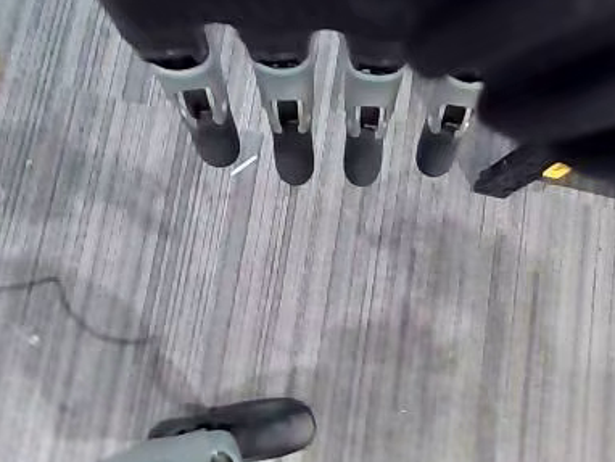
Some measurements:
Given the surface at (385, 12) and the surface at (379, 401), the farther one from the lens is the surface at (379, 401).
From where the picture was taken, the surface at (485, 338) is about 24.9 inches away.
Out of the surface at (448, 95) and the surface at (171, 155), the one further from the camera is the surface at (171, 155).
